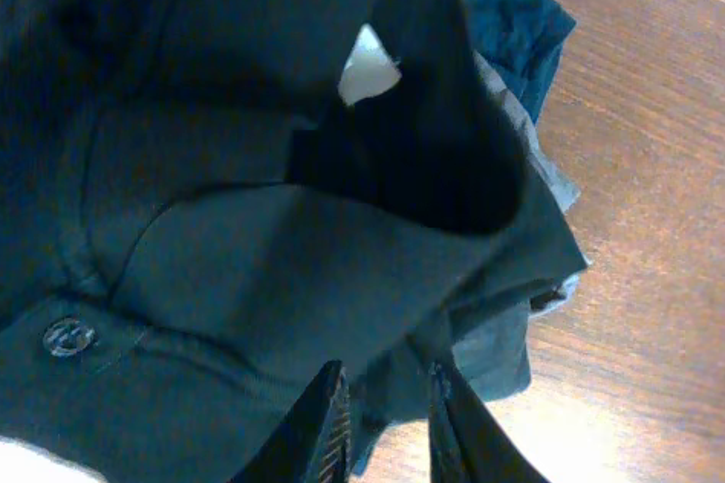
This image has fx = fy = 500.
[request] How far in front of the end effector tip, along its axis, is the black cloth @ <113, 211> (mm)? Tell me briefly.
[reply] Approx. 59mm.
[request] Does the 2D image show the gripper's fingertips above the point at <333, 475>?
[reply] Yes.
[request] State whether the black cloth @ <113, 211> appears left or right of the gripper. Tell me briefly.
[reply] Left, judging by the image.
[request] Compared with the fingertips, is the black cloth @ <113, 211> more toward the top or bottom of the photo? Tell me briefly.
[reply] The black cloth @ <113, 211> is closer to the top edge than the fingertips.
